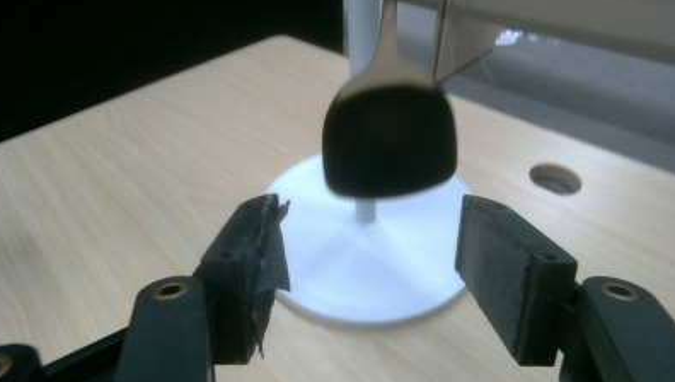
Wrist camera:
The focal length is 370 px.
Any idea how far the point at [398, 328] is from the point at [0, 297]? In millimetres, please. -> 329
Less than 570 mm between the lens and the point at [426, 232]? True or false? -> true
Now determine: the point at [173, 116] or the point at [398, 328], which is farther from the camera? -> point at [173, 116]
